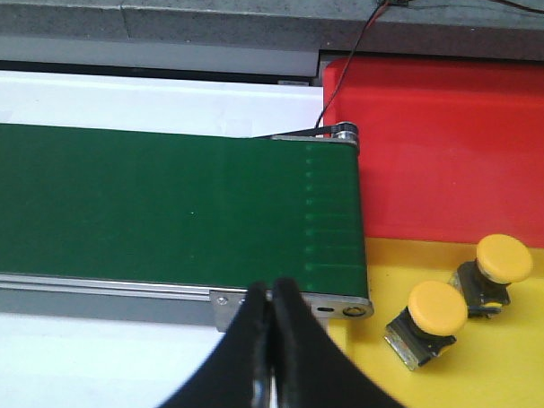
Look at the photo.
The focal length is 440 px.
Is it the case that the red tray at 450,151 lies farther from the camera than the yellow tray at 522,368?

yes

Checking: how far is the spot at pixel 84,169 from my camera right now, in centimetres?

37.8

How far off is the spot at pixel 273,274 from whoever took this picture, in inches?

12.5

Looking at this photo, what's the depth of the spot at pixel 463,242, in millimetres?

376

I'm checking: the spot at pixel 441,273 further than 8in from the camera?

yes

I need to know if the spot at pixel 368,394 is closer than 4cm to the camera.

no

